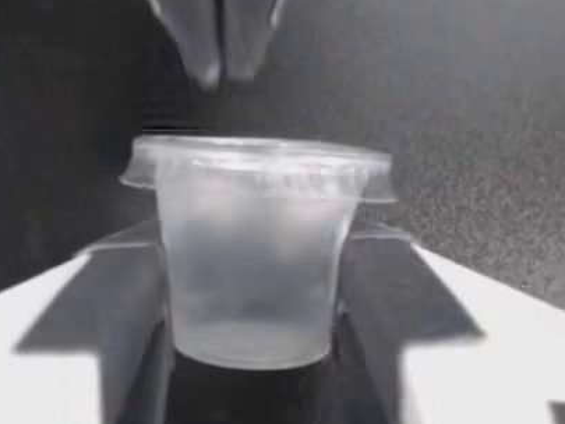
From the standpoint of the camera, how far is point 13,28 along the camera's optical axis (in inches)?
6.10

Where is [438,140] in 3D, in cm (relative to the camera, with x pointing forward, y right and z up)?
(16.4, 2.9, 1.3)

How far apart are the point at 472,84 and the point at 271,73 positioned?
0.038m

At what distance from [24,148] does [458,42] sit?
0.267ft

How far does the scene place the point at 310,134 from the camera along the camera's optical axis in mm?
159

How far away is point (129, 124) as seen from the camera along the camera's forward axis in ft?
0.507

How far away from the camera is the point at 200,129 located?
0.157 m

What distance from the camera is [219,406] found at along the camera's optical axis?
0.154 meters

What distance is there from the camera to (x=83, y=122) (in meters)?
0.153

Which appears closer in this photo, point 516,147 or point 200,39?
point 200,39

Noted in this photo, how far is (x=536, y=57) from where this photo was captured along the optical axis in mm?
169

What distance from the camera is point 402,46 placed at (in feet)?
0.541

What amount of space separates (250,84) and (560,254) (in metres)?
0.064

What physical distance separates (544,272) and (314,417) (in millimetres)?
49

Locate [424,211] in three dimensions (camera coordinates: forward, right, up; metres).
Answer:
(0.161, 0.026, 0.000)

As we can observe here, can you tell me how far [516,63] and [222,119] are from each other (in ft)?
0.187

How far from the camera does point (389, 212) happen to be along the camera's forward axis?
16.0 cm

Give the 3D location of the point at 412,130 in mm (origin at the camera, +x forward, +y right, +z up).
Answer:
(163, 24, 15)
